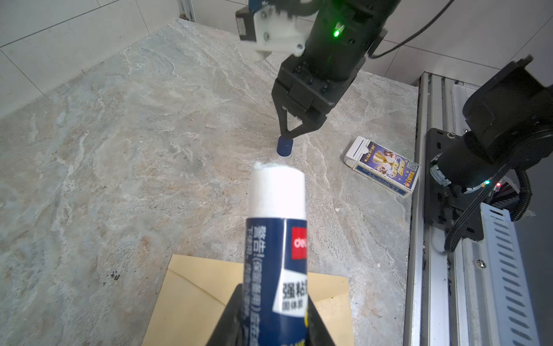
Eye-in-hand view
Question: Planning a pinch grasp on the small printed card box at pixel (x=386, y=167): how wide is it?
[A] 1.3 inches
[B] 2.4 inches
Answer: [B]

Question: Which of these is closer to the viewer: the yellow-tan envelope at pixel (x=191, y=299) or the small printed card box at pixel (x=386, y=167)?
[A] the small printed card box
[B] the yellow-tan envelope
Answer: [B]

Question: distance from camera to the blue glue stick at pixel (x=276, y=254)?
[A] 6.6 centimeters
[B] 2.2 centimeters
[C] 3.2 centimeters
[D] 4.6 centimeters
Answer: [A]

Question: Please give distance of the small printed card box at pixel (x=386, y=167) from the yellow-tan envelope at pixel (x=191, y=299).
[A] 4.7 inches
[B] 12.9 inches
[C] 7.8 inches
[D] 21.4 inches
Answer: [B]

